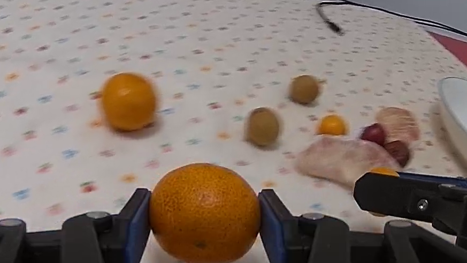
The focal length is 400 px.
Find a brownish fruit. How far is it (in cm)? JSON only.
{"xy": [262, 121], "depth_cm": 27.4}
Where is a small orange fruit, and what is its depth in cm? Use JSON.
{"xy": [203, 211], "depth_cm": 13.1}
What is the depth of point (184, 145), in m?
0.262
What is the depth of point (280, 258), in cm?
10.5
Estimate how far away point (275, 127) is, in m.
0.276
